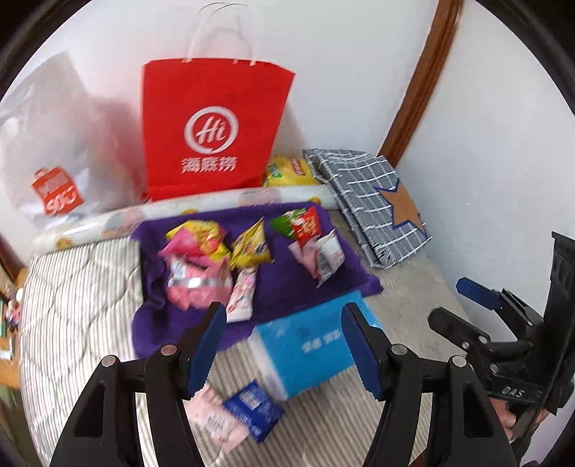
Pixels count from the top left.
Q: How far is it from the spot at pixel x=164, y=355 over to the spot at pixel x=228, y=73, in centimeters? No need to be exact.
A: Around 33 cm.
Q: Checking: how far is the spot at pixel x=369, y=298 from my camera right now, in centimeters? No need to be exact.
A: About 36 cm.
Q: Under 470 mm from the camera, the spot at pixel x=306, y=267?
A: yes
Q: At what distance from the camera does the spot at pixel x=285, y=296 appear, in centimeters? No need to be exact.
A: Approximately 32 cm.
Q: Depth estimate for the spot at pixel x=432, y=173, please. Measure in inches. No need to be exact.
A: The spot at pixel x=432, y=173 sits about 21 in away.
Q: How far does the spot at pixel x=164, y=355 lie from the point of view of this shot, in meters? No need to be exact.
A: Estimated at 0.07 m.
